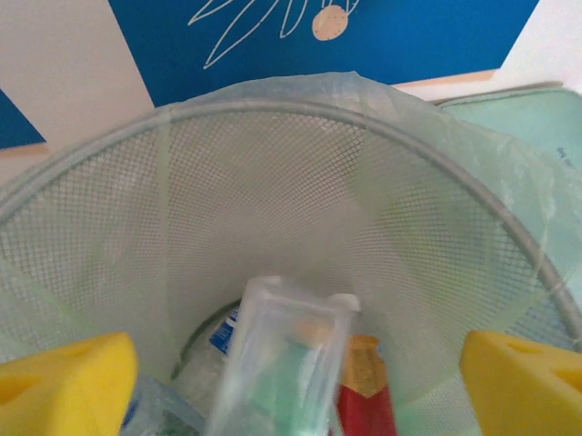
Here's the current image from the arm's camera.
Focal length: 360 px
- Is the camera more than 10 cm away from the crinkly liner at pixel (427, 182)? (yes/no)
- Yes
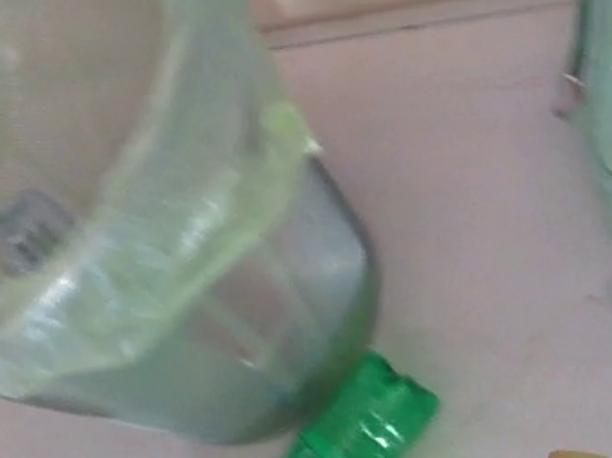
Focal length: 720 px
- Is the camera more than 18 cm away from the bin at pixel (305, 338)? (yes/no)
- Yes
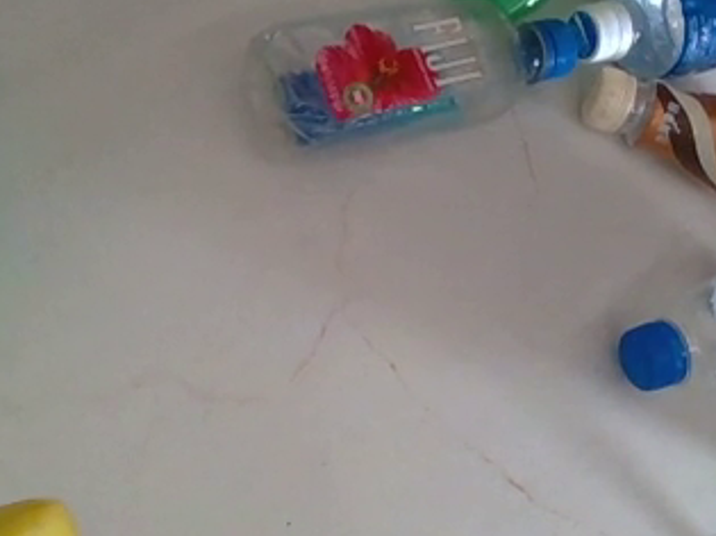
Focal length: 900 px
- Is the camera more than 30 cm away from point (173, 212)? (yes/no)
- Yes
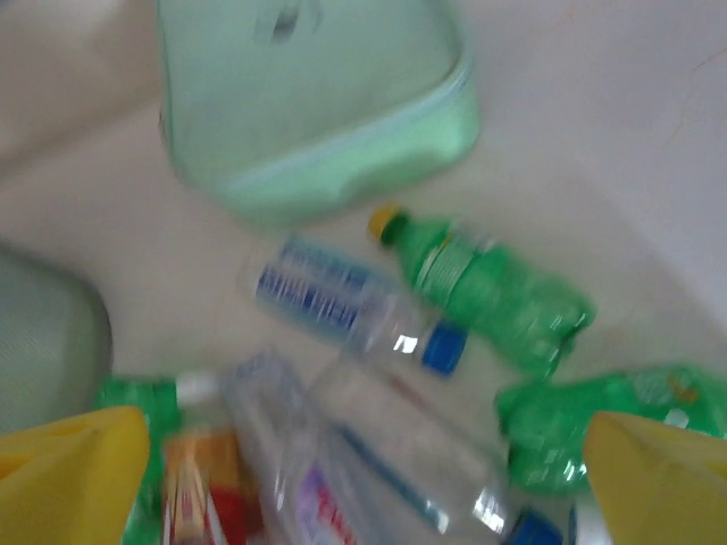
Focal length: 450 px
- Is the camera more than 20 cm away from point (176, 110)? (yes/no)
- Yes
